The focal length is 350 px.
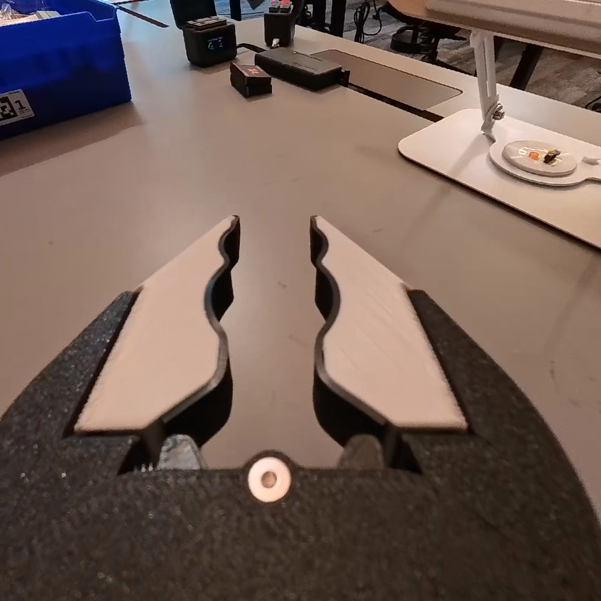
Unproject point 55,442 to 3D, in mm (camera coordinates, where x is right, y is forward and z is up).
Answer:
(-42, 62, -23)

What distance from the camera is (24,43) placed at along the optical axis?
30.5cm

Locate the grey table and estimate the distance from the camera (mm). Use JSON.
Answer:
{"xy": [270, 162], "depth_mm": 339}

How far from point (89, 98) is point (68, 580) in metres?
0.492

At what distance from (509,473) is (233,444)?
0.142m

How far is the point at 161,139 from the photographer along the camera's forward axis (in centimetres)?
36.1

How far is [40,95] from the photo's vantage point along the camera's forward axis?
34.5 centimetres

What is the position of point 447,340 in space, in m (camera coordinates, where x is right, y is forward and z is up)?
(0.033, 0.084, -0.008)

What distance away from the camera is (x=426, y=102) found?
440 millimetres

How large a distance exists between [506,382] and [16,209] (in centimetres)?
36.3

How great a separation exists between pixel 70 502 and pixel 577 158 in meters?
0.449

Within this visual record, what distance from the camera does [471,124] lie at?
0.393 metres

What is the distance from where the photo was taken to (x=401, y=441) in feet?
0.222

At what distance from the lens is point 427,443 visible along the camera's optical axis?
0.066 meters

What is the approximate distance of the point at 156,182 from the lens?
1.025 ft
